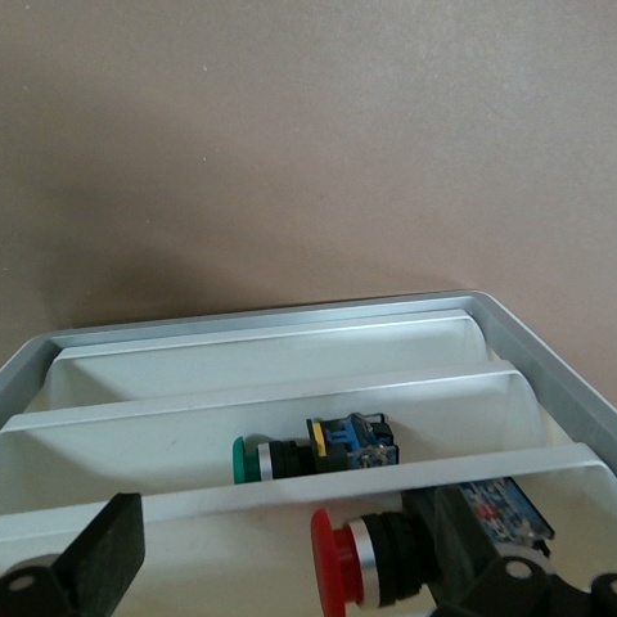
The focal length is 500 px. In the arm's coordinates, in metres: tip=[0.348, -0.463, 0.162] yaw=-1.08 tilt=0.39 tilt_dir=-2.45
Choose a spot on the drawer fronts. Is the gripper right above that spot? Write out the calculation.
Drawer fronts: pixel (293, 489)
Spot straight below the gripper: (284, 293)
Error right in the image ≈ 0.001 m
Error up in the image ≈ -0.009 m
Image right, in the arm's axes = (cos(yaw), sin(yaw)) = (cos(-1.08), sin(-1.08)) = (0.471, -0.882)
Image up, in the arm's axes = (-sin(yaw), cos(yaw)) = (0.882, 0.471)
Move = error right × image right + error up × image up = 0.001 × (0.471, -0.882) + (-0.009) × (0.882, 0.471) = (-0.007, -0.005) m
Goal = tip + move = (0.348, -0.463) + (-0.007, -0.005) = (0.341, -0.468) m
Distance to move = √((-0.007)² + (-0.005)²) = 0.009 m
Lined up (within 0.02 m)? 0.009 < 0.02, so yes
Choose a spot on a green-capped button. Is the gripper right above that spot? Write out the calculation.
Green-capped button: pixel (275, 458)
Spot straight below the gripper: (284, 293)
Error right in the image ≈ -0.007 m
Error up in the image ≈ -0.029 m
Image right, in the arm's axes = (cos(yaw), sin(yaw)) = (cos(-1.08), sin(-1.08)) = (0.471, -0.882)
Image up, in the arm's axes = (-sin(yaw), cos(yaw)) = (0.882, 0.471)
Move = error right × image right + error up × image up = -0.007 × (0.471, -0.882) + (-0.029) × (0.882, 0.471) = (-0.029, -0.007) m
Goal = tip + move = (0.348, -0.463) + (-0.029, -0.007) = (0.319, -0.470) m
Distance to move = √((-0.029)² + (-0.007)²) = 0.030 m
Lined up (within 0.02 m)? 0.030 ≥ 0.02, so no
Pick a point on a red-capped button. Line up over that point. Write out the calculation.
Red-capped button: pixel (354, 558)
Spot straight below the gripper: (284, 293)
Error right in the image ≈ 0.019 m
Error up in the image ≈ -0.016 m
Image right, in the arm's axes = (cos(yaw), sin(yaw)) = (cos(-1.08), sin(-1.08)) = (0.471, -0.882)
Image up, in the arm's axes = (-sin(yaw), cos(yaw)) = (0.882, 0.471)
Move = error right × image right + error up × image up = 0.019 × (0.471, -0.882) + (-0.016) × (0.882, 0.471) = (-0.005, -0.024) m
Goal = tip + move = (0.348, -0.463) + (-0.005, -0.024) = (0.343, -0.487) m
Distance to move = √((-0.005)² + (-0.024)²) = 0.025 m
Lined up before moving (within 0.02 m)? 0.025 ≥ 0.02, so no
